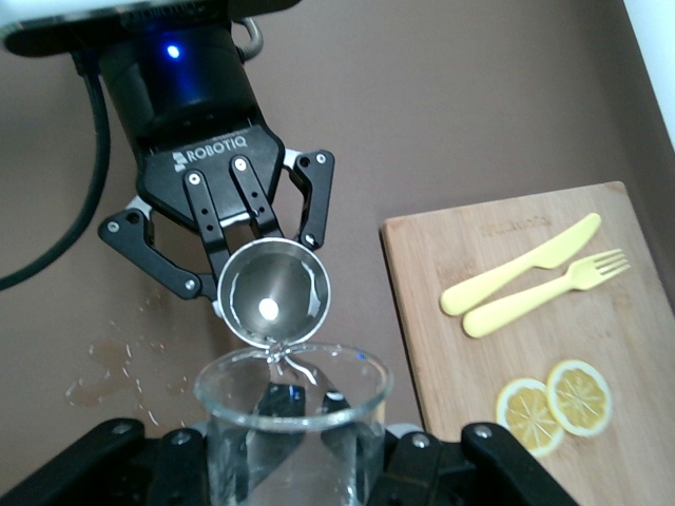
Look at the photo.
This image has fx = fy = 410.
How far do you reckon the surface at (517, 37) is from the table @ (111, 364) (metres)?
0.502
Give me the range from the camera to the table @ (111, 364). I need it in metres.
0.324
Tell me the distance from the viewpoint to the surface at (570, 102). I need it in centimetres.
41.9
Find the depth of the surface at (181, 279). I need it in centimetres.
19.8
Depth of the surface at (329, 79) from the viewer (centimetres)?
40.0
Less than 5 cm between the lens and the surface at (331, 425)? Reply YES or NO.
NO.
